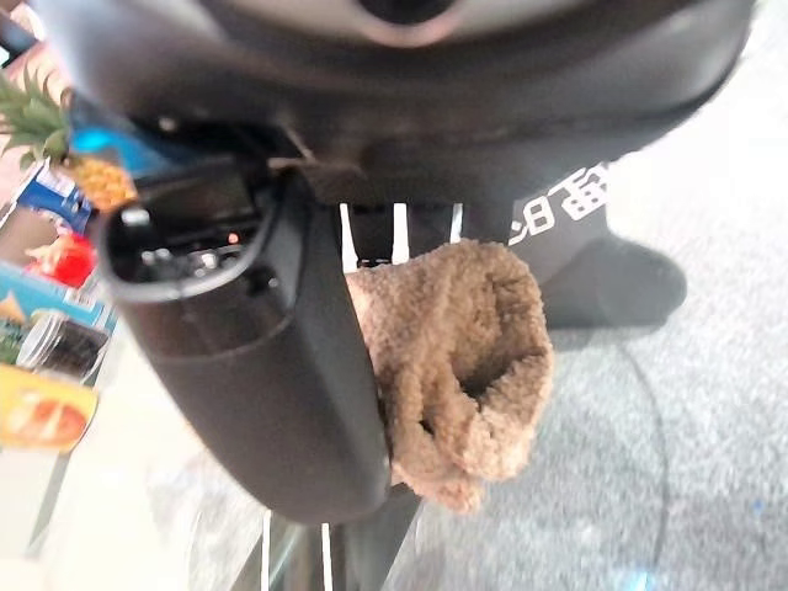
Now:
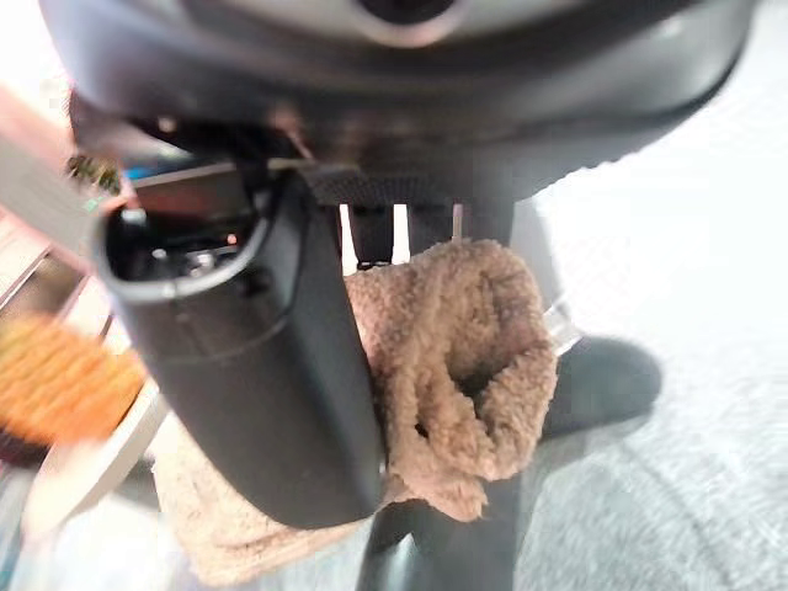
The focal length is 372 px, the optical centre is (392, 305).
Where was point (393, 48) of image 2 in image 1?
on the gripper
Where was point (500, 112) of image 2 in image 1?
on the gripper
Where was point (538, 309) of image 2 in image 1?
moved
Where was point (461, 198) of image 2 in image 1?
on the gripper
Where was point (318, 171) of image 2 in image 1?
on the gripper
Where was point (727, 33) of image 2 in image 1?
on the gripper
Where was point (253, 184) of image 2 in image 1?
on the gripper
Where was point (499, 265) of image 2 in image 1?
moved
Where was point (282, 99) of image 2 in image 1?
on the gripper
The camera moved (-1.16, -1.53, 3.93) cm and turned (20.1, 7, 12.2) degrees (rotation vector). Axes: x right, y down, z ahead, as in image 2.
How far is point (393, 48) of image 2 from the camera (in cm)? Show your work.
In image 1: it moves with the camera, so can't triangulate
Depth by eye ≈ 4.4 cm
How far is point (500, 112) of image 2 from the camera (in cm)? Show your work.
In image 1: it moves with the camera, so can't triangulate
Depth by eye ≈ 5.1 cm
